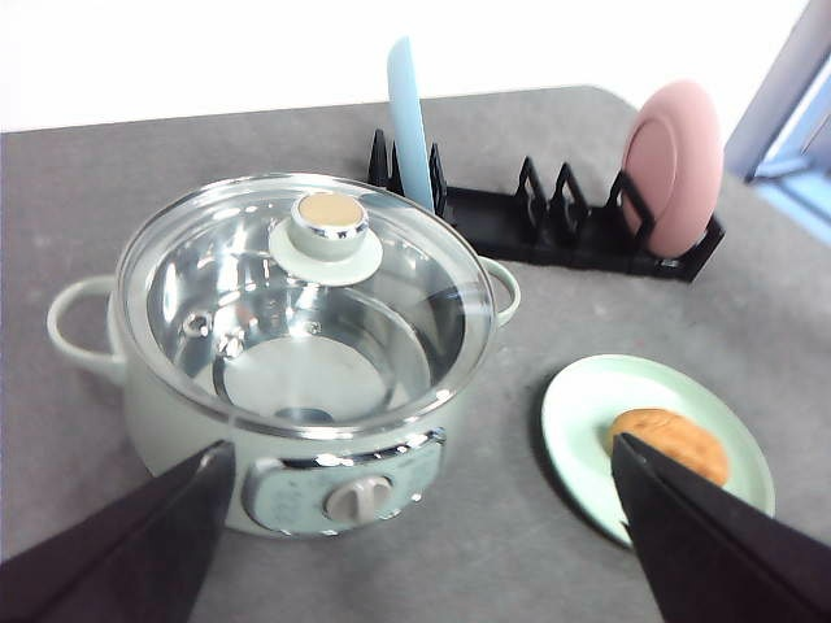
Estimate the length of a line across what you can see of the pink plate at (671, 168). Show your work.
True size: about 19.2 cm
Edge pixels: (653, 254), (693, 81)
Apparent size = sqrt((693 - 653)^2 + (254 - 81)^2) = 178 px
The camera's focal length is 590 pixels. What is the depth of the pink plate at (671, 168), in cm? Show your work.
Depth = focal length * true size / apparent size = 590 * 19.2 / 178 = 63.6 cm
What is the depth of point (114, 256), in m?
0.562
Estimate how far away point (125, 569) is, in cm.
8.6
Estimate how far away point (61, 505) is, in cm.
39.2
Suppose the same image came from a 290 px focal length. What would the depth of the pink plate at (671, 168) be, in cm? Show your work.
Depth = focal length * true size / apparent size = 290 * 19.2 / 178 = 31.3 cm
